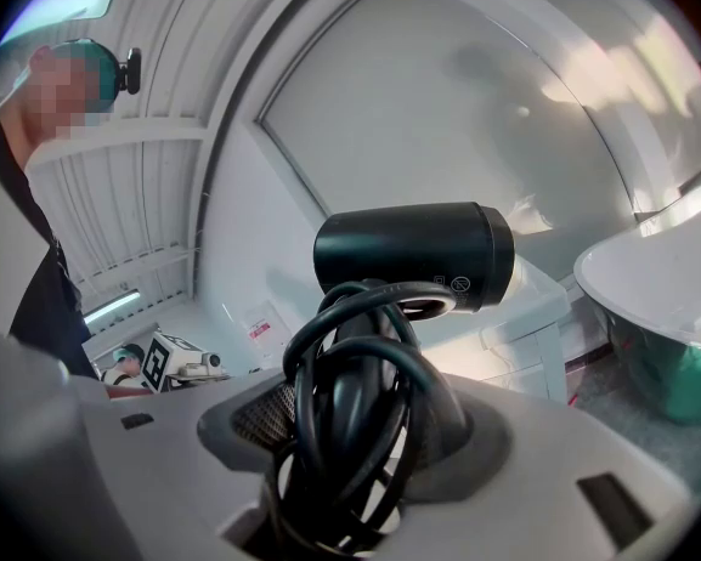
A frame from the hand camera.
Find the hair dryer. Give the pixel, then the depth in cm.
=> [414, 255], 10.3 cm
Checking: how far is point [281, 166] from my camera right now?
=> ~106.1 cm
